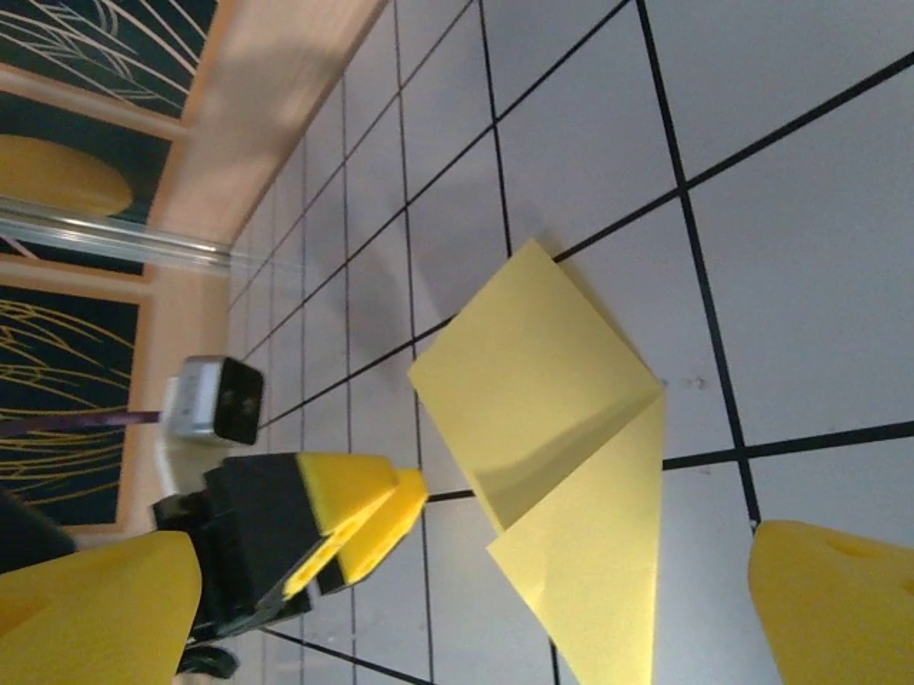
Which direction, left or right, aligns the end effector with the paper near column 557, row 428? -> right
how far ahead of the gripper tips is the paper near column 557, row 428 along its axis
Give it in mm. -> 142 millimetres
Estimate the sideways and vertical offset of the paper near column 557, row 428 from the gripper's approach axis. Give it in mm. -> right 43 millimetres and down 72 millimetres
